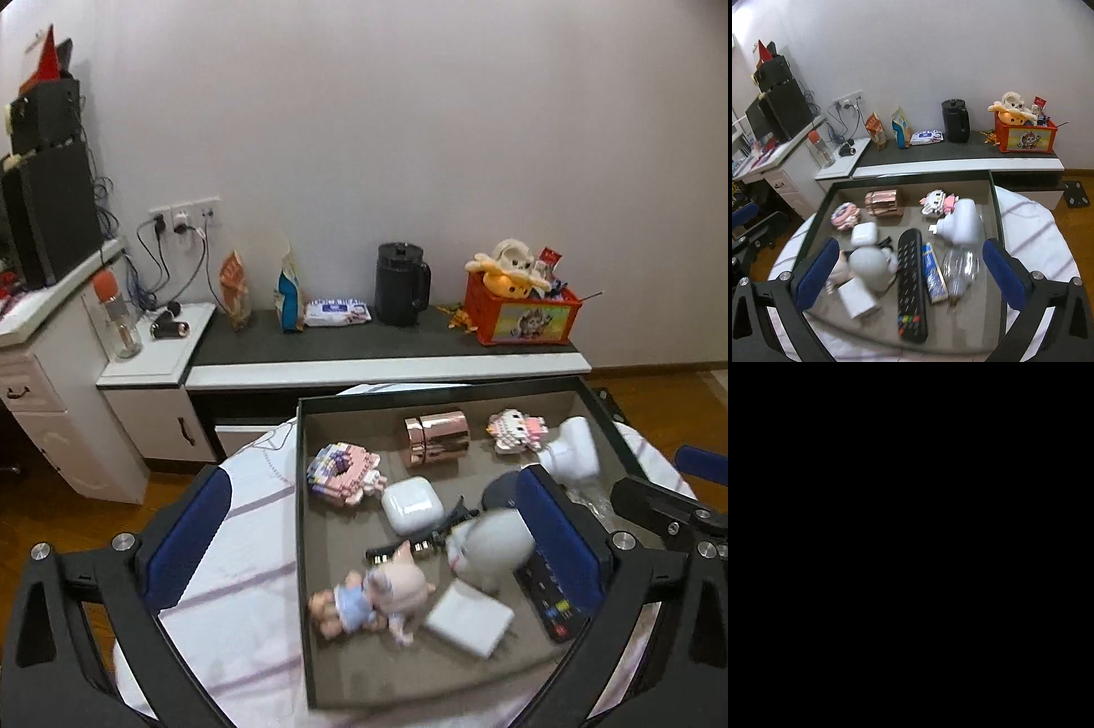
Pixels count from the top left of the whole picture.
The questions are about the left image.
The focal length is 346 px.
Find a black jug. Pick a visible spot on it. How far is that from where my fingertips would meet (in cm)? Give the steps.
Where the fingertips would meet: pixel (368, 458), depth ≈ 13.1 cm
Black jug: pixel (400, 285), depth ≈ 95.4 cm
Ahead = object depth − fingertip depth = 95.4 − 13.1 = 82.3 cm
Right of the fingertips ≈ 8.7 cm
Down from the fingertips ≈ -26.8 cm
Straight-line distance = √(ahead² + right² + down²) = √(82.3² + 8.7² + (-26.8)²) = 87.0 cm
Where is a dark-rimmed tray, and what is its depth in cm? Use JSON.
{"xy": [300, 504], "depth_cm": 22.0}
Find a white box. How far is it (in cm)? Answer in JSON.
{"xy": [469, 616], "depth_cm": 17.6}
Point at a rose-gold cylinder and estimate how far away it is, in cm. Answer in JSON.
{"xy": [436, 445], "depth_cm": 27.7}
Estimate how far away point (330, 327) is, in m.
1.033
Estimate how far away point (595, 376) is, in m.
1.478
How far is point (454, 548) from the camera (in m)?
0.215
